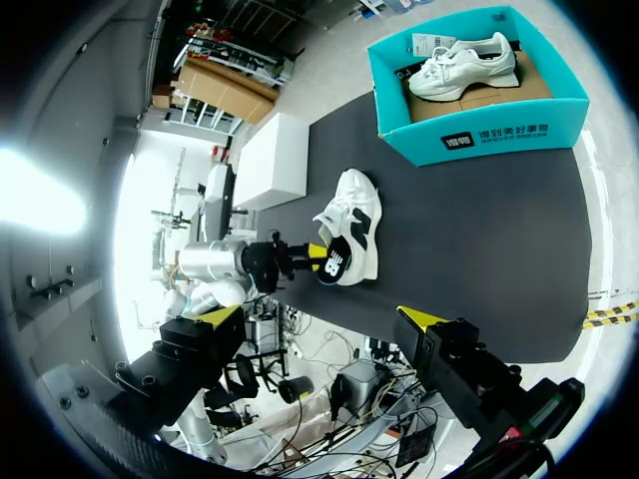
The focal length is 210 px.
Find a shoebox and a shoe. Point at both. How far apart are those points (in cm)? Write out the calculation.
Shoebox: at (466, 122), depth ≈ 22.6 cm
Shoe: at (349, 220), depth ≈ 46.1 cm
Gap in the image plane ≈ 20.6 cm
Depth gap = 46.1 − 22.6 = 23.5 cm
Total distance = √(gap in the image plane² + depth gap²) = √(20.6² + 23.5²) = 31.3 cm
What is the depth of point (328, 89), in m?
1.898
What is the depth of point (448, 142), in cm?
29.6
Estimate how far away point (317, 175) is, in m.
0.697
